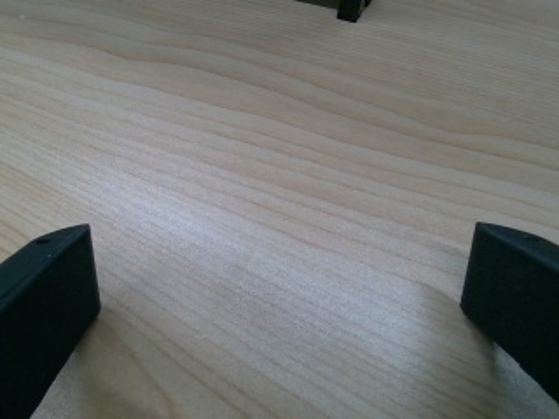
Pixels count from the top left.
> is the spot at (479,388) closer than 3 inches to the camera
no
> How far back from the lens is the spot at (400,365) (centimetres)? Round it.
12 centimetres.
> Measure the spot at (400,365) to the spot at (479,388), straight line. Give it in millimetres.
Somewhere around 23 millimetres.
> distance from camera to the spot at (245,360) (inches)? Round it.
Looks like 5 inches.
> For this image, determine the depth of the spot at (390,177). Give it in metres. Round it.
0.16 metres or so.
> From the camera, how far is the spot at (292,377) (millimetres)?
Its depth is about 113 millimetres.
